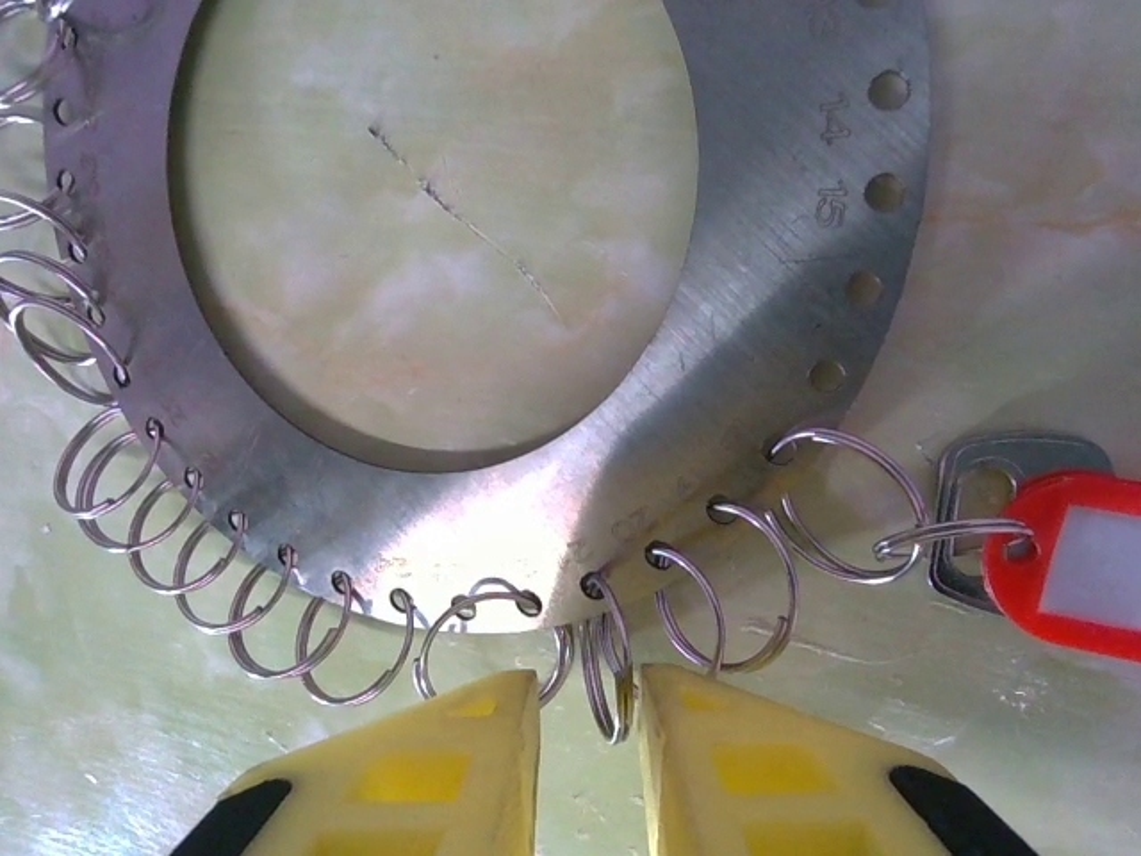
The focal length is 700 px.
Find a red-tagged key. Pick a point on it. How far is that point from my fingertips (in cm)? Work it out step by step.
Where the fingertips would meet: pixel (588, 701), depth: about 9.3 cm
Red-tagged key: pixel (1067, 587), depth: about 8.8 cm
Ahead = object depth - fingertip depth = 8.8 - 9.3 = -0.5 cm
Right of the fingertips: about 6.1 cm
Down from the fingertips: about -1.6 cm
Straight-line distance = sqrt(ahead^2 + right^2 + down^2) = sqrt((-0.5)^2 + 6.1^2 + (-1.6)^2) = 6.3 cm
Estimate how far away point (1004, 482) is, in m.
0.089
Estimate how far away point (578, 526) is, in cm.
10.8
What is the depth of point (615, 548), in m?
0.107
